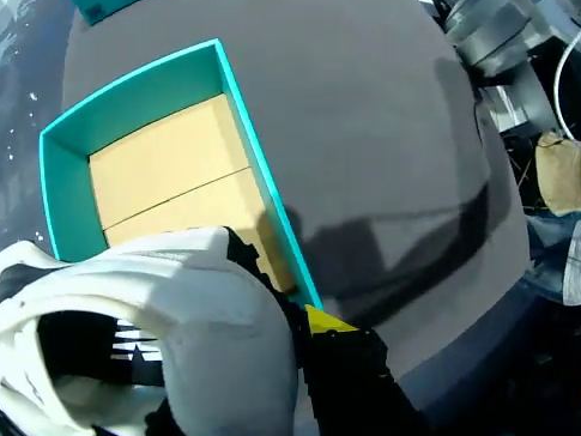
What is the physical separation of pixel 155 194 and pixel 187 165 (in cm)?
7.1

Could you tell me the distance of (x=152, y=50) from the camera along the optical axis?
376mm

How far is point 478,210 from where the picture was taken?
1.467 feet

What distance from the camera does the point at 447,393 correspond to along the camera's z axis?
4.097 ft

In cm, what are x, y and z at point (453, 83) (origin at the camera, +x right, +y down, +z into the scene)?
(39.4, -32.7, 45.8)

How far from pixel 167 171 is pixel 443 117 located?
1.821ft

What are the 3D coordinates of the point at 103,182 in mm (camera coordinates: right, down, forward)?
(-328, -61, 354)

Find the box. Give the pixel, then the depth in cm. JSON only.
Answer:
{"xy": [131, 106], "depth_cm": 29.8}

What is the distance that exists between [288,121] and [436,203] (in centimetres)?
31.7

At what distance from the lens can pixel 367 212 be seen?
1.356 feet

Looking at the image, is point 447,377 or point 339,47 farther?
point 447,377

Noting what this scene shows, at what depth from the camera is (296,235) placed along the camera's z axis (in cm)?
39.7

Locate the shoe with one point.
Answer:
[135,334]

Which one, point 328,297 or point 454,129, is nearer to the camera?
point 328,297

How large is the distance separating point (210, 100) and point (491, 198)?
633 millimetres

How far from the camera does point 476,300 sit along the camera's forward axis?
440 millimetres

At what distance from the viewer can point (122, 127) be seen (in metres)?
0.339

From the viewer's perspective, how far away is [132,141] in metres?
0.366

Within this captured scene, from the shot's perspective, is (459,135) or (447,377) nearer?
(459,135)
